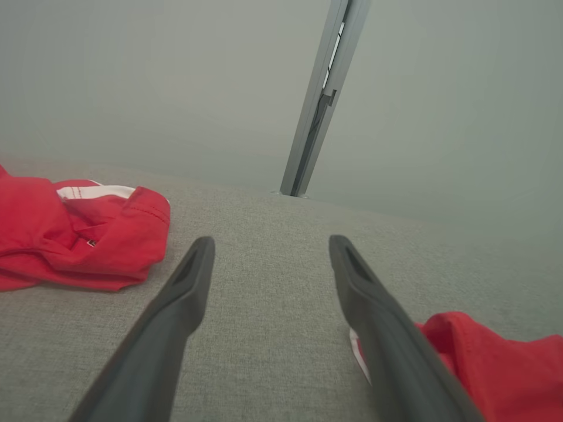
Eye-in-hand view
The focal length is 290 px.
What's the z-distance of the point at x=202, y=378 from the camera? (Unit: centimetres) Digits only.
16.9

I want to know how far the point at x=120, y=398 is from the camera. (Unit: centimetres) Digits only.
5.0

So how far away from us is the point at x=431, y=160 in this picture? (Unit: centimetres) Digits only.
73.9

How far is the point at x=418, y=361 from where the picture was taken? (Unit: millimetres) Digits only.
60

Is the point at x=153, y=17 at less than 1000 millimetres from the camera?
Yes

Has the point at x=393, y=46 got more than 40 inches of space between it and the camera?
No

